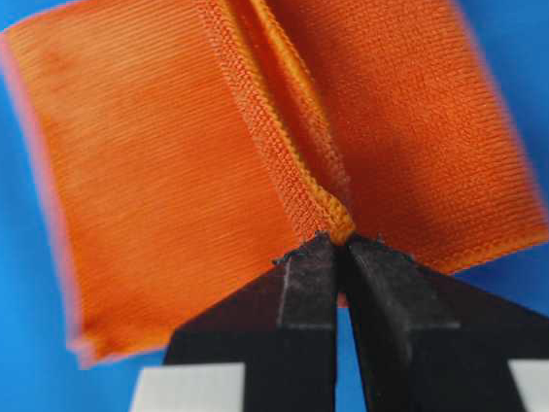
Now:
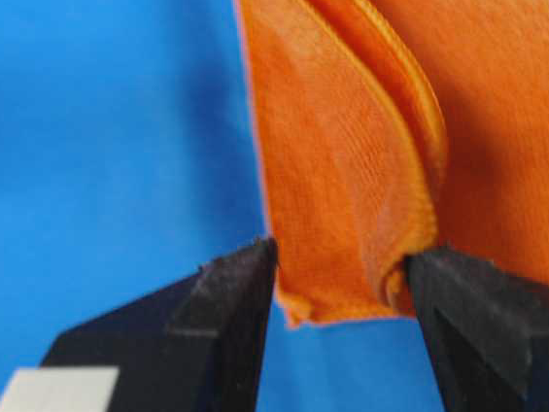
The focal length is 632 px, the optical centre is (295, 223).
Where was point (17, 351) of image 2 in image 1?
out of view
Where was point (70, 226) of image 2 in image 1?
out of view
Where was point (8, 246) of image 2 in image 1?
out of view
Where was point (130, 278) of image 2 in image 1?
out of view
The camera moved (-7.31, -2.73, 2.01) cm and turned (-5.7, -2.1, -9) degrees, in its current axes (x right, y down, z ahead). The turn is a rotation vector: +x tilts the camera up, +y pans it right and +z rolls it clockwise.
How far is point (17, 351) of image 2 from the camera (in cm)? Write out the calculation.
Same point in image 1: out of view, so can't triangulate
Estimated depth ≈ 22.6 cm
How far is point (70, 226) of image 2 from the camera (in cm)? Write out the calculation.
Same point in image 1: out of view, so can't triangulate
Estimated depth ≈ 22.5 cm
